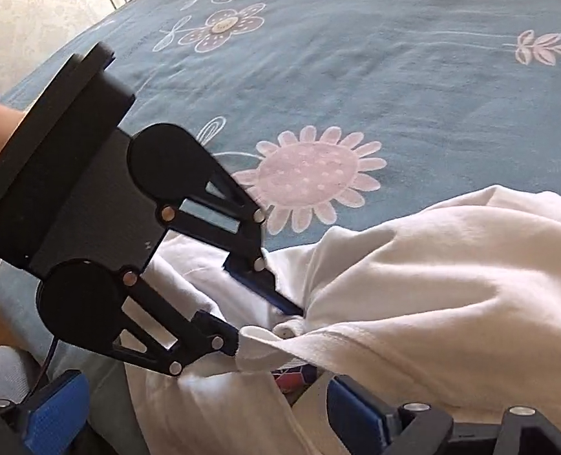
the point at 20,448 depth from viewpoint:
0.066 m.
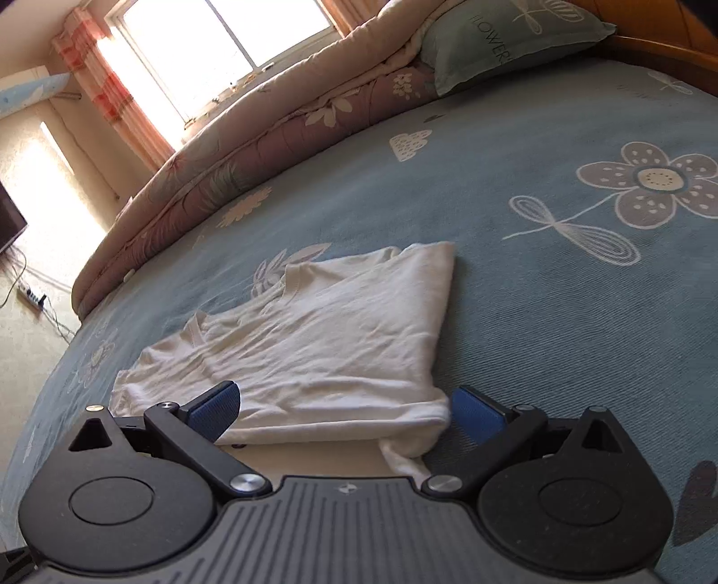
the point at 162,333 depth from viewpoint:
0.448 m.
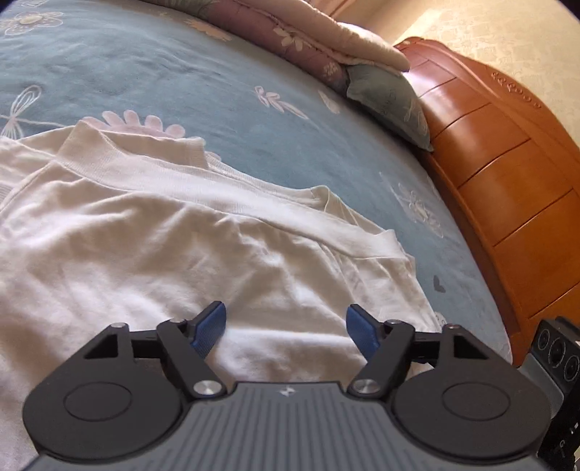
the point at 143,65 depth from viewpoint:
0.281 m.
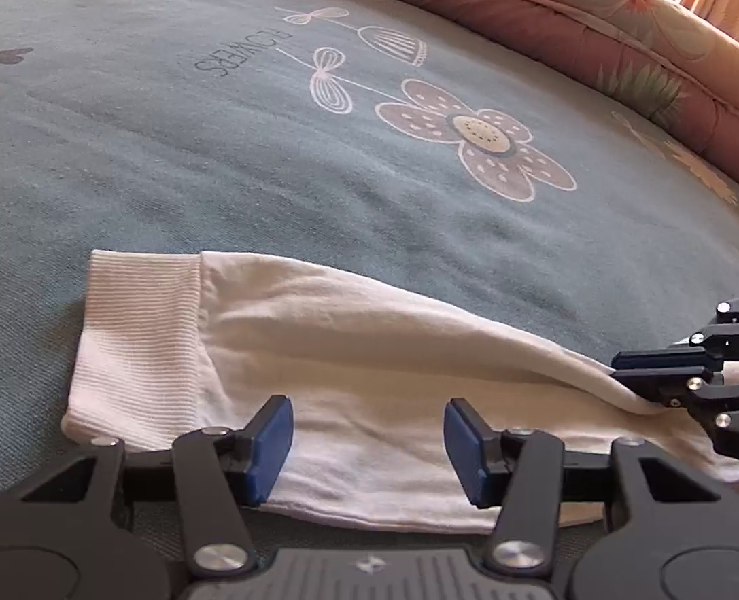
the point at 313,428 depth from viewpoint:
0.173 m.
